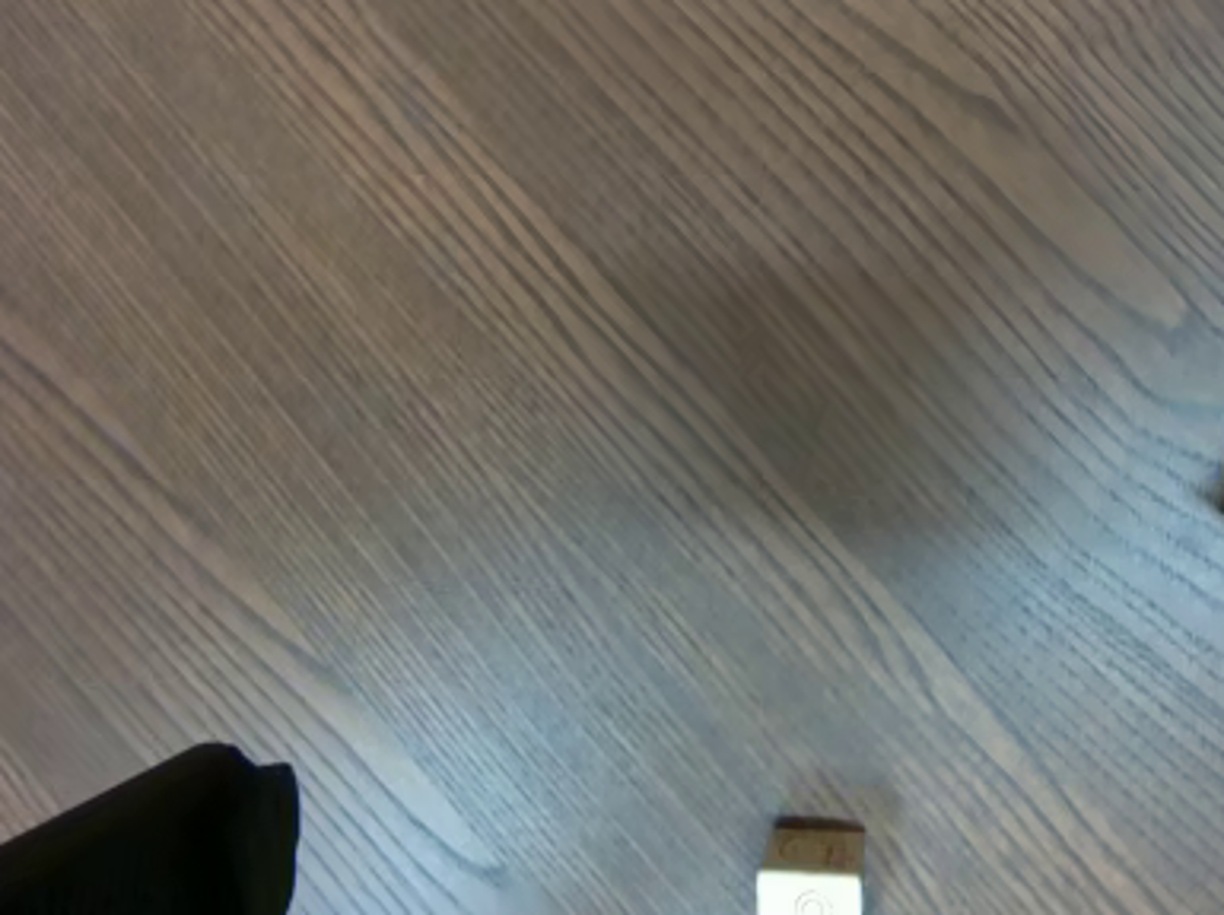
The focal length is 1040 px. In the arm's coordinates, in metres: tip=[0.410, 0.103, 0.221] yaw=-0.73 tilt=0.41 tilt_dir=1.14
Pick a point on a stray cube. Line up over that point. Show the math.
Stray cube: pixel (809, 881)
Going straight down, the gripper lands at: (857, 507)
Error right in the image ~ -0.011 m
Error up in the image ~ -0.108 m
Image right, in the arm's axes = (cos(yaw), sin(yaw)) = (cos(-0.73), sin(-0.73)) = (0.745, -0.667)
Image up, in the arm's axes = (-sin(yaw), cos(yaw)) = (0.667, 0.745)
Move = error right * image right + error up * image up = -0.011 * (0.745, -0.667) + (-0.108) * (0.667, 0.745) = (-0.080, -0.073) m
New position = tip + move = (0.410, 0.103) + (-0.080, -0.073) = (0.330, 0.030) m
Distance to move = sqrt((-0.080)**2 + (-0.073)**2) = 0.108 m
Lined up to begin with (within 0.02 m)? 0.108 >= 0.02, so no
